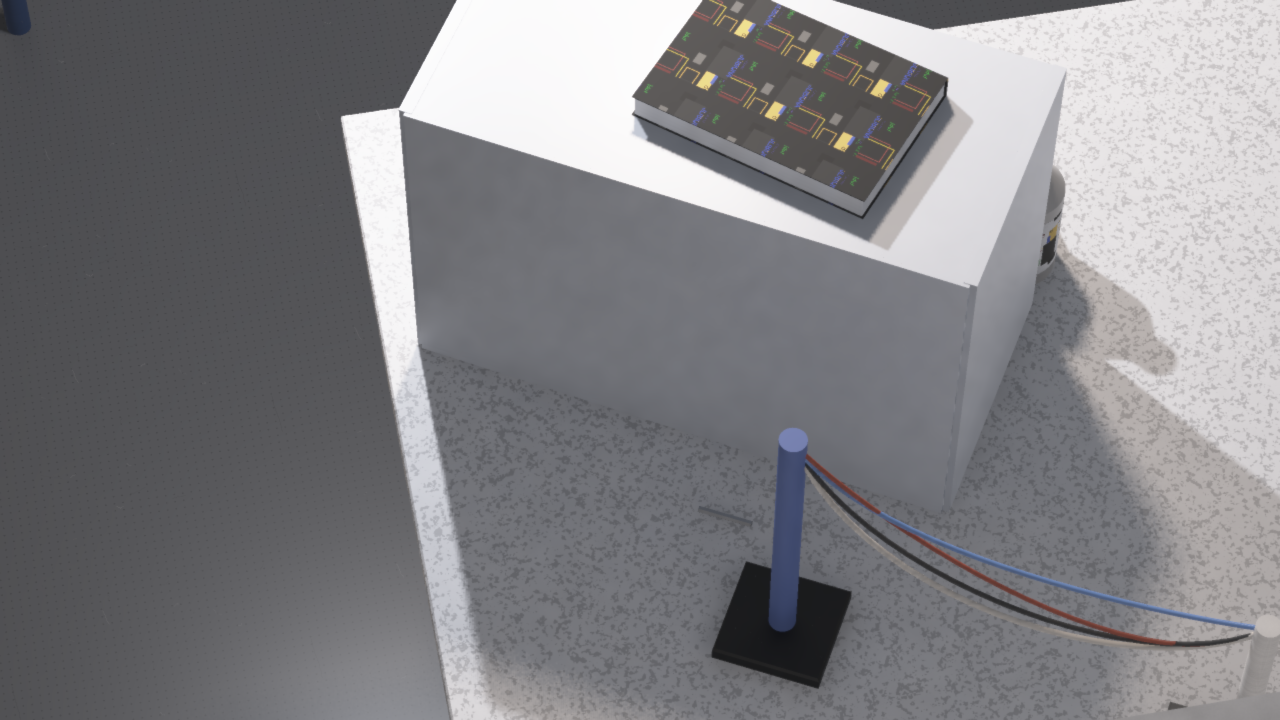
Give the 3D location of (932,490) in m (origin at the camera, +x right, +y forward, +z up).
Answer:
(0.246, 3.212, -0.110)

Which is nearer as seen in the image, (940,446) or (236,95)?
(940,446)

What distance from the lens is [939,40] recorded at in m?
3.108

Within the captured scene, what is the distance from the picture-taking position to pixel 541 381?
3303mm

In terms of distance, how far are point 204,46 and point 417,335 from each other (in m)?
1.156

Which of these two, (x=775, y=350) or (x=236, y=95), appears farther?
(x=236, y=95)

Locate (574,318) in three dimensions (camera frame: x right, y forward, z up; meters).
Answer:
(-0.055, 3.205, 0.035)

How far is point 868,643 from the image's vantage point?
10.377 ft

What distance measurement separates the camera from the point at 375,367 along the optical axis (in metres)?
4.132

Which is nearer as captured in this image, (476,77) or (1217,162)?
(476,77)

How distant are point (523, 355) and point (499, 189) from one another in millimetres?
229

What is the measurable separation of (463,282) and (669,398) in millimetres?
201

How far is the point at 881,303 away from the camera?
3025 mm

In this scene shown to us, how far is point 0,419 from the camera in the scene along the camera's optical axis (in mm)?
4093

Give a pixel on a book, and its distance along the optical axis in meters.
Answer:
[791, 99], 3.043 meters

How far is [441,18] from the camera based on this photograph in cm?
441.1

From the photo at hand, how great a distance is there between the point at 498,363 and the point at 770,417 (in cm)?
25.4

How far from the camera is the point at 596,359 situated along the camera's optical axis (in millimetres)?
3243
